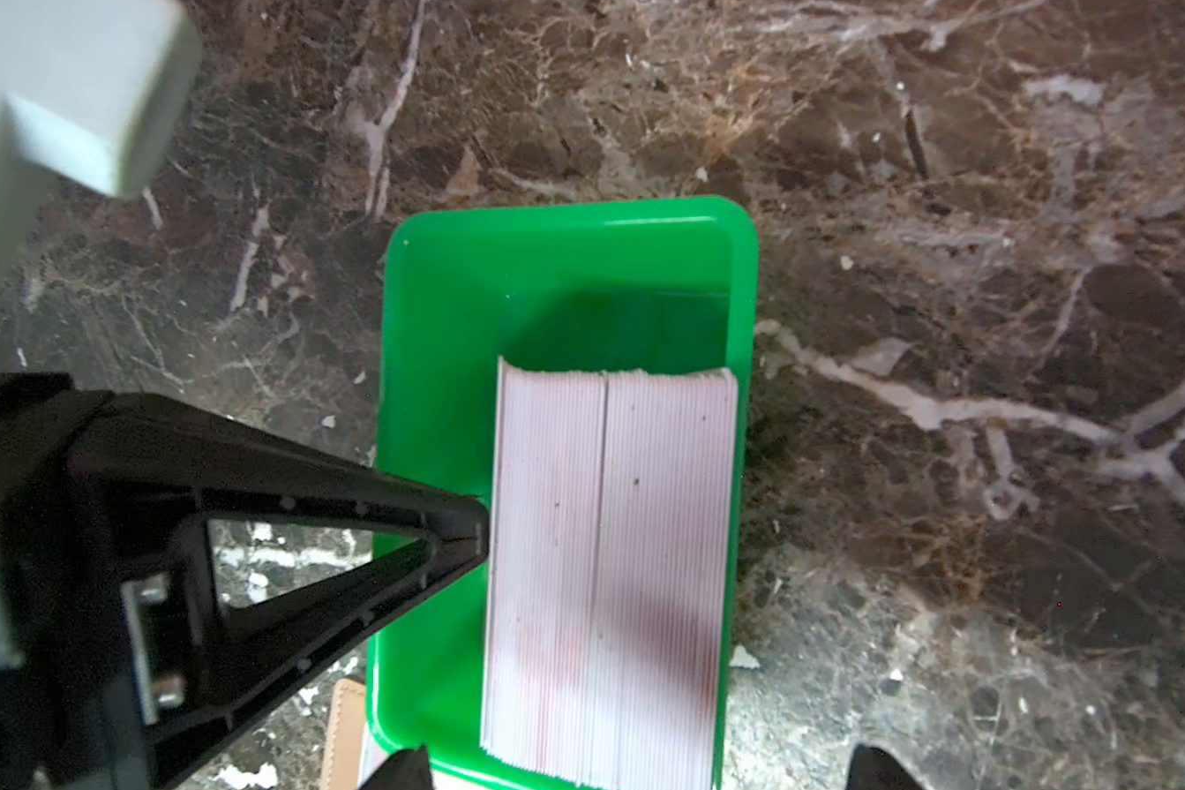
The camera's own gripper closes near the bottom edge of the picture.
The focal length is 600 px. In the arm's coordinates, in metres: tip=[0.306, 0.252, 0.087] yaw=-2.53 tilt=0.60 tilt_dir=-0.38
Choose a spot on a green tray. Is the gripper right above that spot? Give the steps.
Green tray: at (583, 287)
Going straight down, the gripper lands at: (684, 706)
Gap right in the picture ≈ -0.040 m
Gap up in the picture ≈ 0.093 m
Picture right, in the arm's axes = (cos(yaw), sin(yaw)) = (cos(-2.53), sin(-2.53)) = (-0.819, -0.574)
Picture up, in the arm's axes = (-sin(yaw), cos(yaw)) = (0.574, -0.819)
Move = gap right × picture right + gap up × picture up = -0.040 × (-0.819, -0.574) + 0.093 × (0.574, -0.819) = (0.086, -0.053) m
Goal = tip + move = (0.306, 0.252) + (0.086, -0.053) = (0.392, 0.199) m
Distance to move = √(0.086² + (-0.053)²) = 0.101 m
Lined up (within 0.02 m)? 0.101 ≥ 0.02, so no
